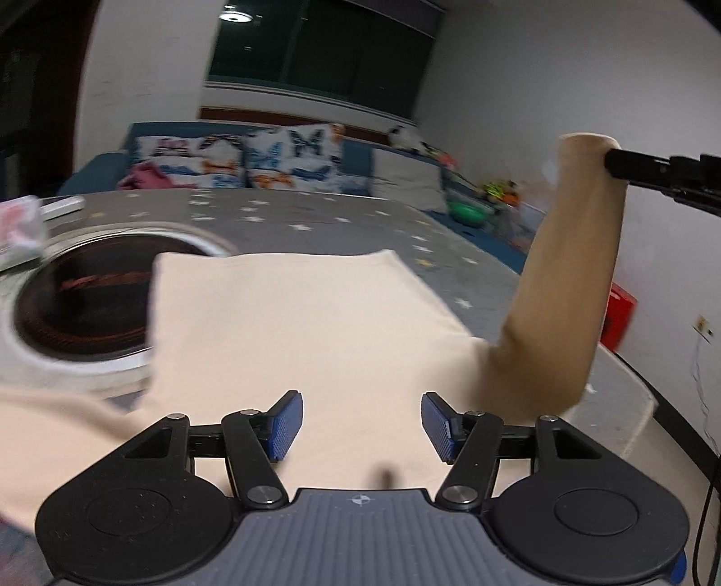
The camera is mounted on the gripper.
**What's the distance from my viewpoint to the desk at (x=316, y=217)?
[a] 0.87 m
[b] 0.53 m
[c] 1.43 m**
b

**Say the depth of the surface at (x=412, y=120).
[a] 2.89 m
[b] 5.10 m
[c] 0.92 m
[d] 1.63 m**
a

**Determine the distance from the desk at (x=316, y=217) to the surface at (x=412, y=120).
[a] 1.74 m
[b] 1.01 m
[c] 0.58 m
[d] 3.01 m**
d

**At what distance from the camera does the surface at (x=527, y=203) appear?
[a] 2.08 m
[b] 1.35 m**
a

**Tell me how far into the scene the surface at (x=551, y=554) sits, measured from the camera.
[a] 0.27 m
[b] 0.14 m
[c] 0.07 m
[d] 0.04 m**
d

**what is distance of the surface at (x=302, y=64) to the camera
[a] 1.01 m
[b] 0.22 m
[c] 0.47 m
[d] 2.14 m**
d

